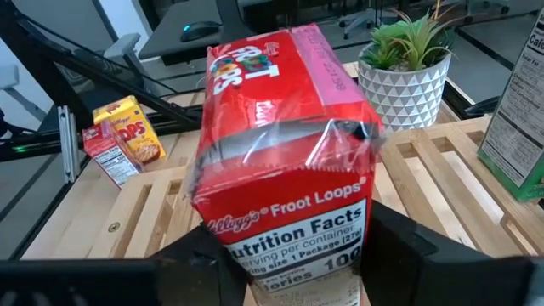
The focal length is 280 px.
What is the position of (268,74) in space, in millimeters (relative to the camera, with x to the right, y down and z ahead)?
(-2, -22, 76)

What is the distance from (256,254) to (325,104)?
0.040 meters

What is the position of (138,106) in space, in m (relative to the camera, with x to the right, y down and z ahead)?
(-0.241, -0.081, 0.478)

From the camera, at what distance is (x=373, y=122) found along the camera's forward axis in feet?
0.198

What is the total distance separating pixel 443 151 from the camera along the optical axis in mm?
216

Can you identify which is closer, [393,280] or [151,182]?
[393,280]

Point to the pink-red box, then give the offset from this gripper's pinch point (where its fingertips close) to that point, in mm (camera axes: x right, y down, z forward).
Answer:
(284, 144), offset (-9, -20, -52)

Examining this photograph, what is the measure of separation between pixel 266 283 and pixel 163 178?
0.190 m

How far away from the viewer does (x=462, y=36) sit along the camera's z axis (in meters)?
2.607

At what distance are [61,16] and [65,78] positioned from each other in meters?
1.387

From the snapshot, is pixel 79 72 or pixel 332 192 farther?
pixel 79 72

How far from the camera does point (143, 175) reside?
25.1 centimetres

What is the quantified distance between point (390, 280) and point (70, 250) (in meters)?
0.497

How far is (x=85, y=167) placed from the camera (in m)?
0.568

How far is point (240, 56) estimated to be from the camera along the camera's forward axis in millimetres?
86

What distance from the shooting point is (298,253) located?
7.1 centimetres

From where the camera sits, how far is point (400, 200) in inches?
7.14

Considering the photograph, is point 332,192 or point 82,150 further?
point 82,150
